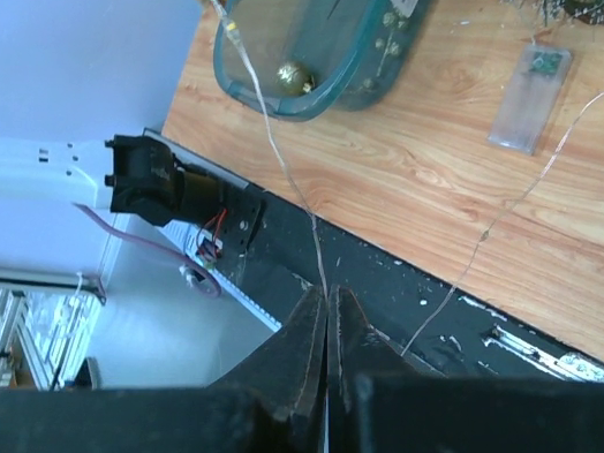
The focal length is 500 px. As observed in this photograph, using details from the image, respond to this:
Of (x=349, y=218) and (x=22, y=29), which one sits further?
(x=22, y=29)

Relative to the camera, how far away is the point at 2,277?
80.8 centimetres

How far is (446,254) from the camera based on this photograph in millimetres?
398

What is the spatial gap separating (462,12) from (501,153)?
0.142 meters

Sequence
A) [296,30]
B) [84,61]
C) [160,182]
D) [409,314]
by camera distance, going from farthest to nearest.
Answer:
[84,61] > [296,30] > [160,182] > [409,314]

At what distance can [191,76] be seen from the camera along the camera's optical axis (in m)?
0.793

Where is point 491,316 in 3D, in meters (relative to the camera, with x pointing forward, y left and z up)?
(0.358, -0.140, -0.067)

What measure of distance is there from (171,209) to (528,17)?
413mm

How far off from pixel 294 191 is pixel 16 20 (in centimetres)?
50.7

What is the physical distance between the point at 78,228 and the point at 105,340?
0.196 m

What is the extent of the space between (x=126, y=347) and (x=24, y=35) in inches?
19.24

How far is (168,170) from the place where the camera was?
0.573 meters

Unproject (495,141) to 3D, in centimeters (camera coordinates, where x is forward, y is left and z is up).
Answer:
(36.5, -14.6, 6.4)

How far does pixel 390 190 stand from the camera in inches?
17.87

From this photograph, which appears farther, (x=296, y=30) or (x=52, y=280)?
(x=52, y=280)

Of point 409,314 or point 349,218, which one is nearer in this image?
point 409,314

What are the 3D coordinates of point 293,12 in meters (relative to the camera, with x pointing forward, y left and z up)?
(0.618, 0.010, 0.267)

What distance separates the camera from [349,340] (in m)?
0.093

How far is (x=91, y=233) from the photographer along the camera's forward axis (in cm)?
88.1

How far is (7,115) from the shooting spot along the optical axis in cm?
76.1

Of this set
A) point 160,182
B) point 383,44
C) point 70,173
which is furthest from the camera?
point 160,182

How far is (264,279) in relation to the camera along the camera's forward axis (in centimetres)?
55.9

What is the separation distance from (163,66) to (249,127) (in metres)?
0.308
